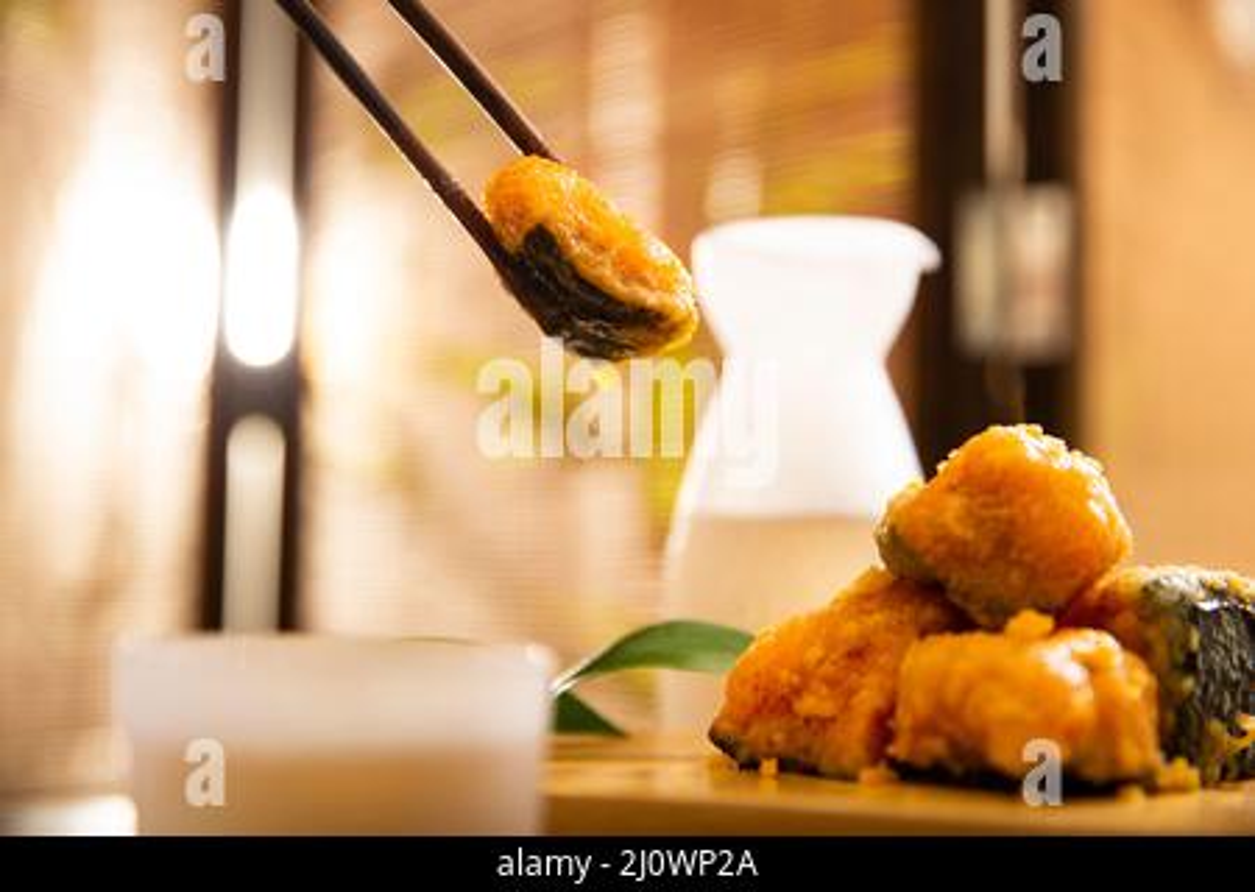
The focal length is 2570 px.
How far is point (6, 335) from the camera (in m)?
0.667
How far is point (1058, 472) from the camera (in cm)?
43.4
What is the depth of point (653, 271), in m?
0.412
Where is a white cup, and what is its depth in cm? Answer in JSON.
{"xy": [333, 737], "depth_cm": 35.9}
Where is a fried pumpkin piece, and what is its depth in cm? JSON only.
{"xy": [1027, 703], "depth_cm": 40.6}
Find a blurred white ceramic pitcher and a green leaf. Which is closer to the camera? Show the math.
Blurred white ceramic pitcher: pixel (790, 425), depth ~ 57.0 cm
Green leaf: pixel (665, 650), depth ~ 50.9 cm
Compare the depths: 50.9 < 57.0
Answer: green leaf
